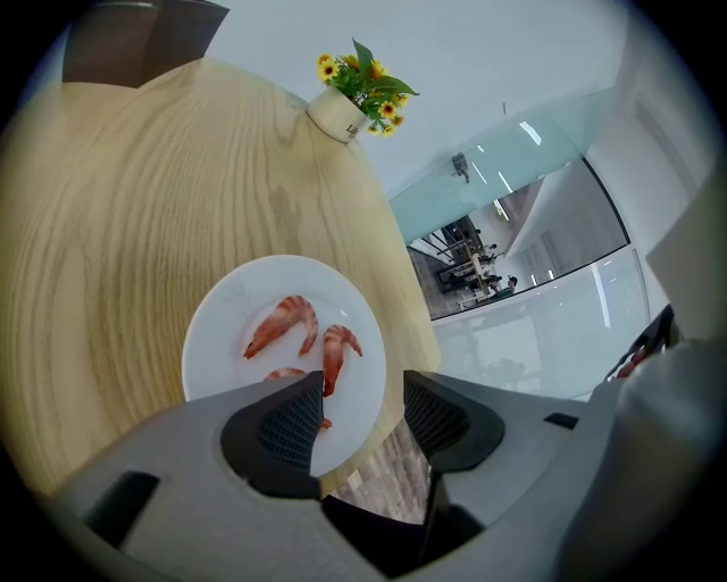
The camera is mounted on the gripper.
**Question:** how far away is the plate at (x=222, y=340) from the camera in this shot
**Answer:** About 7.4 cm from the camera.

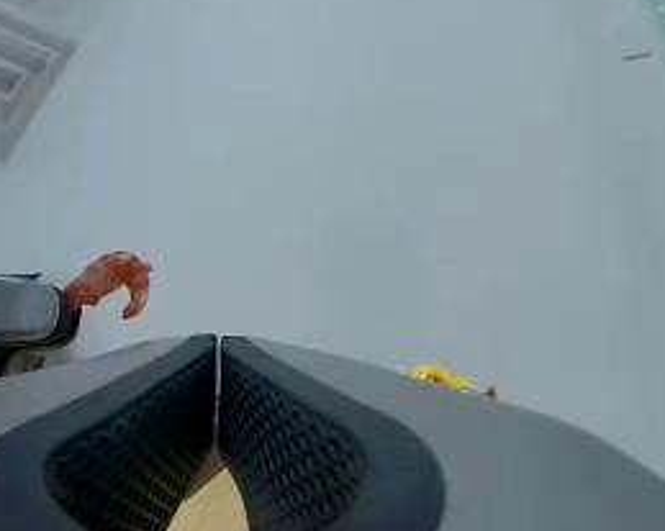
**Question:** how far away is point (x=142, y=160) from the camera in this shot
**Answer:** About 114.5 cm from the camera.

